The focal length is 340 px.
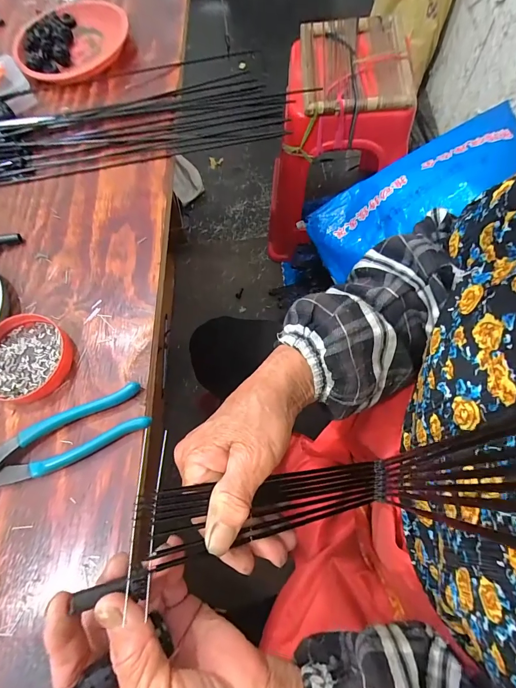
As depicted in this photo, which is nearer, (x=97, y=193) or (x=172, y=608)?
(x=172, y=608)

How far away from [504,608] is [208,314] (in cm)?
109.6

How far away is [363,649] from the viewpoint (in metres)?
0.199

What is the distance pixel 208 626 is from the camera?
0.206m

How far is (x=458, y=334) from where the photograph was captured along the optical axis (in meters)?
0.216

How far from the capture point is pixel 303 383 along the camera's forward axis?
257mm

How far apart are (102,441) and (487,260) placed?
0.998 ft

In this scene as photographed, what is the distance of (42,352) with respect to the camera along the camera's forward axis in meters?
0.313

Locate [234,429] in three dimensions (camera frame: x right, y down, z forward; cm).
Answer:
(-1.5, 5.4, 21.6)

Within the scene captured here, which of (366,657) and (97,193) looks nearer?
(366,657)

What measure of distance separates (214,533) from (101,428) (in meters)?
0.144

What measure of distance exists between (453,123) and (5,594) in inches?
70.86

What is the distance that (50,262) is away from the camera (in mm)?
354

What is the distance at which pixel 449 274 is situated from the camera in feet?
0.870

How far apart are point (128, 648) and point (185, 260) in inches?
45.85

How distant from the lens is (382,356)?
0.887 ft

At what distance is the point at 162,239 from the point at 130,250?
0.113 feet

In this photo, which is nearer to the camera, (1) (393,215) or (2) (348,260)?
(1) (393,215)

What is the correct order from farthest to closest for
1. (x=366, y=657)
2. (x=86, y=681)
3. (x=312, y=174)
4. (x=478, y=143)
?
(x=312, y=174), (x=478, y=143), (x=366, y=657), (x=86, y=681)

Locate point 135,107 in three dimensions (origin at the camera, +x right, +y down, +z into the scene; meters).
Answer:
(-0.148, -0.284, 0.419)

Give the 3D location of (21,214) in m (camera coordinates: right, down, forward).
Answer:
(-0.262, -0.143, 0.379)

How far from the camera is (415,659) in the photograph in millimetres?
202

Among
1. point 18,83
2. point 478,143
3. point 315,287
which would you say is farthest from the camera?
point 315,287
